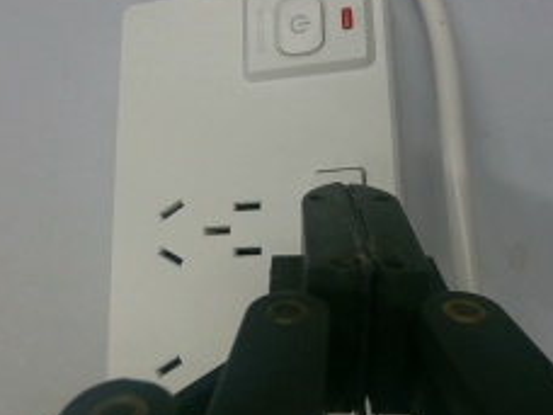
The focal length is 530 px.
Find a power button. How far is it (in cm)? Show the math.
Position in the image: (299, 25)
Opposite edges: (277, 25), (321, 25)
Apparent span = 321 - 277 = 44 px
Physical span ≈ 1.3 cm
Distance = focal length × physical span / apparent span = 530 × 1.3 / 44 = 15.7 cm
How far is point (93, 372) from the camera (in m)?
0.178
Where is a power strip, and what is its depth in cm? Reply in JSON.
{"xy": [260, 149], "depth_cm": 14.9}
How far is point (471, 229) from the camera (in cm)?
14.2
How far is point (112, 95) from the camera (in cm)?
19.6
